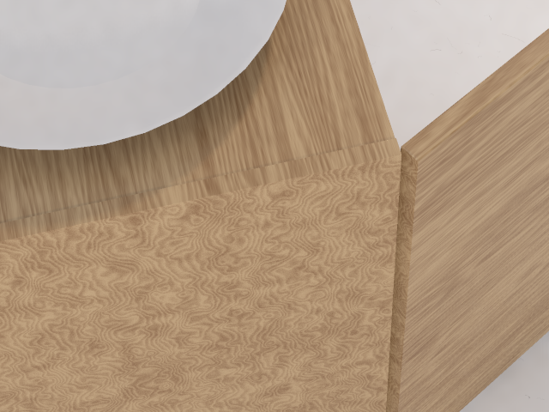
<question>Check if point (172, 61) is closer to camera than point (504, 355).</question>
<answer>Yes</answer>
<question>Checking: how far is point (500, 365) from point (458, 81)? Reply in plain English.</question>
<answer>The direct distance between point (500, 365) and point (458, 81) works out to 0.340 m.</answer>
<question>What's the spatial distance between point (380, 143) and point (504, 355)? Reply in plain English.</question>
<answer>Going straight from point (380, 143) to point (504, 355) covers 0.494 m.</answer>
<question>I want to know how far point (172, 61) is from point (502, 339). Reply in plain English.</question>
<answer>The distance of point (172, 61) from point (502, 339) is about 0.490 m.</answer>
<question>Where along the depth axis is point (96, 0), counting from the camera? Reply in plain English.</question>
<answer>Seen from the camera, point (96, 0) lies at a depth of 0.823 m.</answer>
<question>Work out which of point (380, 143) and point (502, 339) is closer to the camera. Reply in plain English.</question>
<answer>Of point (380, 143) and point (502, 339), nearest the camera position is point (380, 143).</answer>
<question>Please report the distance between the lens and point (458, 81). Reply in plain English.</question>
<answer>The distance between the lens and point (458, 81) is 1.416 m.</answer>
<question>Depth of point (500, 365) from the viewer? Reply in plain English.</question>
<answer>Looking through the camera, point (500, 365) is about 1.216 m away.</answer>
